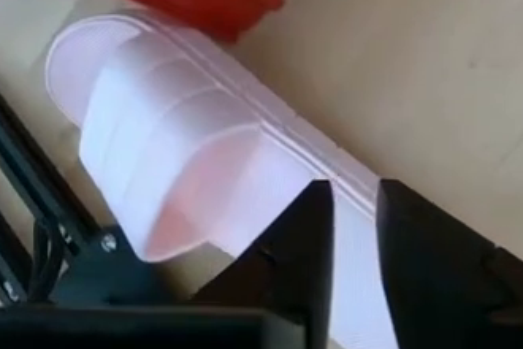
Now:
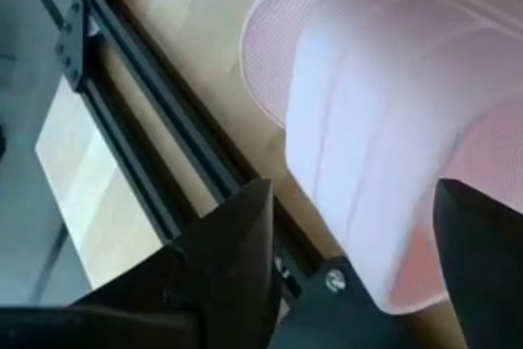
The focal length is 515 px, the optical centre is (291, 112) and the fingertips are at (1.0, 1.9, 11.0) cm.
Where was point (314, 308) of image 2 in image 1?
[90, 264]
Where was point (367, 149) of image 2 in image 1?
[139, 157]
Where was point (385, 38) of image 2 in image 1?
[157, 88]
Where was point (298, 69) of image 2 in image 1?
[97, 95]
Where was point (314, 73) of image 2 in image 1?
[110, 103]
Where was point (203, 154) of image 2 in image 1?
out of view
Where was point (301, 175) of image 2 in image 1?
[91, 167]
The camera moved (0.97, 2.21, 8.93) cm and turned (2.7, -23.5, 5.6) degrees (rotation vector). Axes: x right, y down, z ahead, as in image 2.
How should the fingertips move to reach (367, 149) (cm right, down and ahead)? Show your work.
Same point in image 1: (139, 157)
Lens distortion: small
Without the rotation = (139, 157) rotated by (-2.7, 23.5, -5.6) degrees = (360, 184)
Disparity in y = 184 - 149 = 35 px
Pixels from centre = 184 - 112 = 72 px
Depth = (focal length × move down - pixels from centre × move ahead) / disparity = (515 × 2.21 - 72 × 8.93) / 35 = (1138.15 - 642.96) / 35 = 495.19 / 35 = 14.1 cm
Right of the camera = (x - centre x) × depth / focal length = (367 - 291) × 14.1 / 515 = 2.1 cm
Down from the camera = (y - centre y) × depth / focal length = (149 - 112) × 14.1 / 515 = 1.0 cm
Offset = (right, down, depth) - fingertips = (2.1, 1.0, 14.1) - (1.0, 1.9, 11.0) = (1.1, -0.9, 3.1) cm
Between the fingers? no
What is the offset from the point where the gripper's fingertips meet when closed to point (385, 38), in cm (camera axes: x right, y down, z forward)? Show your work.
Same point in image 1: (157, 88)
Lens distortion: small
Without the rotation = (157, 88) rotated by (-2.7, 23.5, -5.6) degrees = (371, 115)
Disparity in y = 115 - 38 = 77 px
Pixels from centre = 115 - 112 = 3 px
Depth = (focal length × move down - pixels from centre × move ahead) / disparity = (515 × 2.21 - 3 × 8.93) / 77 = (1138.15 - 26.79) / 77 = 1111.36 / 77 = 14.4 cm
Right of the camera = (x - centre x) × depth / focal length = (385 - 291) × 14.4 / 515 = 2.6 cm
Down from the camera = (y - centre y) × depth / focal length = (38 - 112) × 14.4 / 515 = -2.1 cm
Offset = (right, down, depth) - fingertips = (2.6, -2.1, 14.4) - (1.0, 1.9, 11.0) = (1.6, -4.0, 3.4) cm
Between the fingers? no
